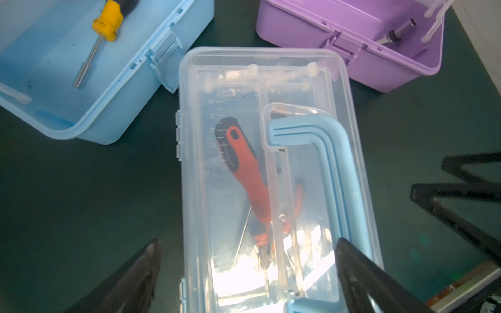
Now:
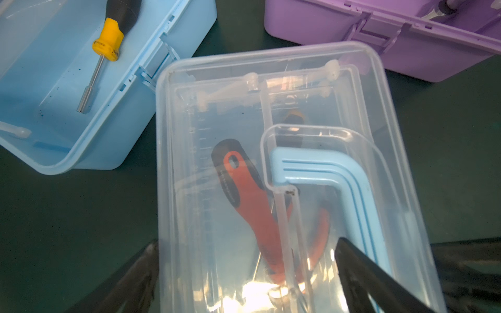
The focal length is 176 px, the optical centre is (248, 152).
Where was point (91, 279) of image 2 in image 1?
[85, 248]
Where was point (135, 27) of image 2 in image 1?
[134, 13]
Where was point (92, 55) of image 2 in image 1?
[88, 33]
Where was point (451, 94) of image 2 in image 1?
[394, 102]
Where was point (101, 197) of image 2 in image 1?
[96, 170]
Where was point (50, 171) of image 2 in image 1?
[60, 135]
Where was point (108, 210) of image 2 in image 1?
[103, 182]
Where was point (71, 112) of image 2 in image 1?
[64, 86]
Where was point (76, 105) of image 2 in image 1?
[72, 79]
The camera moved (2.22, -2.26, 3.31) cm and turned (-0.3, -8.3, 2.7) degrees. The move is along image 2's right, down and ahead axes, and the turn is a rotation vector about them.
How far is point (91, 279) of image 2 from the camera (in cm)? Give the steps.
Match in image 1: (85, 248)
Lens distortion: small, but non-square pixels can throw off triangulation
Depth ≈ 19.6 cm
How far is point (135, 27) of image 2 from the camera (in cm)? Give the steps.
Match in image 1: (134, 13)
Lens distortion: small, but non-square pixels can throw off triangulation
Depth ≈ 24.9 cm
